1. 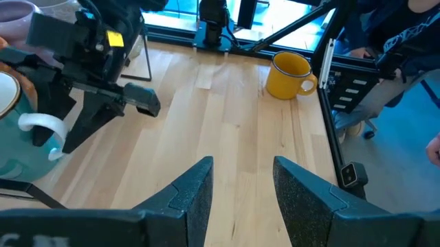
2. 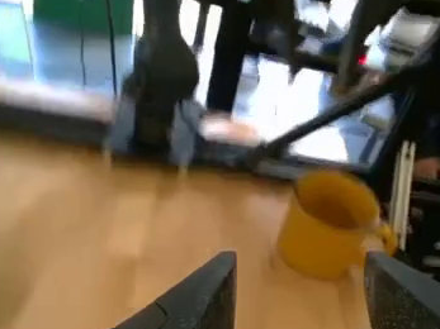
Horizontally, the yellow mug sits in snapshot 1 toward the right.
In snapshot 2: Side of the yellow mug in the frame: right.
